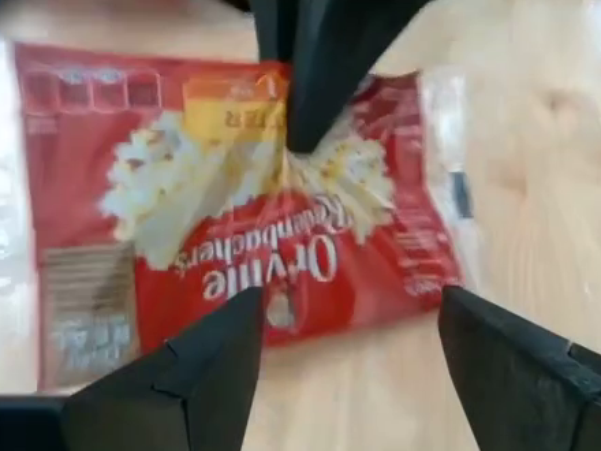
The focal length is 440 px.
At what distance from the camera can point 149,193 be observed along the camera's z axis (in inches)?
5.39

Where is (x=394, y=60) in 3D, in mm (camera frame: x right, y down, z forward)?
(68, -119, 320)

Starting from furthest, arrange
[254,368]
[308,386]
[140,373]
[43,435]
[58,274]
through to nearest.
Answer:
1. [308,386]
2. [58,274]
3. [254,368]
4. [140,373]
5. [43,435]

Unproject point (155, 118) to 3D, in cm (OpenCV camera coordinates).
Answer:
(-4.5, -3.3, 13.8)

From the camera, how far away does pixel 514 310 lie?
0.610 feet

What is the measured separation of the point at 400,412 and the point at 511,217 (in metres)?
0.115

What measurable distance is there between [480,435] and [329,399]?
9.1cm

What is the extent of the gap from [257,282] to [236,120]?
0.054m

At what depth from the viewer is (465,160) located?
0.248m

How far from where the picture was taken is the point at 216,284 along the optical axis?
0.144 metres

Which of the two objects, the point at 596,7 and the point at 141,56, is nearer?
the point at 141,56

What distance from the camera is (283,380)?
174 mm

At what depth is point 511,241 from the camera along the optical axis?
0.689 feet

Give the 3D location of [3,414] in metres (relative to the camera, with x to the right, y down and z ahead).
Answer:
(-0.023, 0.015, 0.035)

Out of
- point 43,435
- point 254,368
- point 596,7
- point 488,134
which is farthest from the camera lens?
point 596,7

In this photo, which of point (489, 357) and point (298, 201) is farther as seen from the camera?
point (298, 201)

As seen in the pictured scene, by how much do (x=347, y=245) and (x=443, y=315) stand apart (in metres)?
0.062

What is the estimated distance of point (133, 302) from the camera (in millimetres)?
135

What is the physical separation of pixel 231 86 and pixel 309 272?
68mm

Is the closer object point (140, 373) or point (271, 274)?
point (140, 373)

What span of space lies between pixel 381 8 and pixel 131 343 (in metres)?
0.137

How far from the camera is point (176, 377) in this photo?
6.4 centimetres

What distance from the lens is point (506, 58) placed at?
313 millimetres
